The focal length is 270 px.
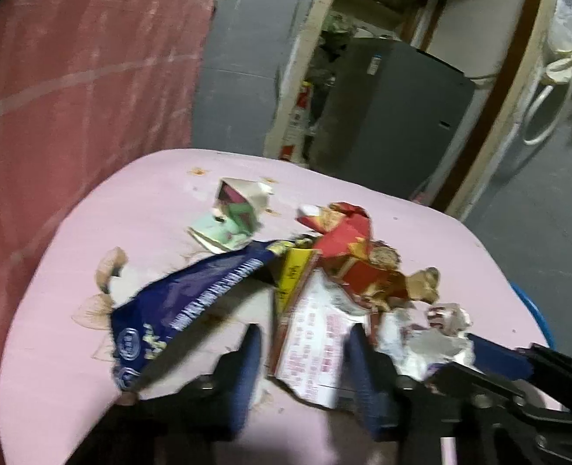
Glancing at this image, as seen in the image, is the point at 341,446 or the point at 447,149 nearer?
the point at 341,446

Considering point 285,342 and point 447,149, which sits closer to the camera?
point 285,342

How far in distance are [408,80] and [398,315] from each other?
3.570ft

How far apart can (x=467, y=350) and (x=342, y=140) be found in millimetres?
1162

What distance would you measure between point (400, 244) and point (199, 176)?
19.0 cm

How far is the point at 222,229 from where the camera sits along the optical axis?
0.177m

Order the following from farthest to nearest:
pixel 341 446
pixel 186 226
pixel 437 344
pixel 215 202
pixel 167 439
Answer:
pixel 215 202 → pixel 186 226 → pixel 437 344 → pixel 341 446 → pixel 167 439

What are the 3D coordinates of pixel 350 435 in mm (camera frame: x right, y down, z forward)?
(26, 84, 86)

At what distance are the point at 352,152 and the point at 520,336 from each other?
1009 mm

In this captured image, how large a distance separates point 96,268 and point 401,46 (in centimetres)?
113.1

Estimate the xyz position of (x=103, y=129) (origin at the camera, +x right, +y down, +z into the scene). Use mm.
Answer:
(-178, -106, 204)

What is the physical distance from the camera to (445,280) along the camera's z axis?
0.208 meters

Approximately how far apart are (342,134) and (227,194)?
3.675ft

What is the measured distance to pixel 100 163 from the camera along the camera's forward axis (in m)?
0.220

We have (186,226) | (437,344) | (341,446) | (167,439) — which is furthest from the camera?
(186,226)

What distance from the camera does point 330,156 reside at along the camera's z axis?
127.2 centimetres

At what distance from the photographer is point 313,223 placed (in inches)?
6.08

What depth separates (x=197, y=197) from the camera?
0.652 ft

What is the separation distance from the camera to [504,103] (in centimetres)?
61.6

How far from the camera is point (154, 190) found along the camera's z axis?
0.638 feet

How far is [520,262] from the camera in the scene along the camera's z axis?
64.9 centimetres

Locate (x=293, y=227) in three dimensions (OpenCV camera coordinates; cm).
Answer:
(0.5, -0.4, 20.9)

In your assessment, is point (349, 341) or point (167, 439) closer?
point (167, 439)
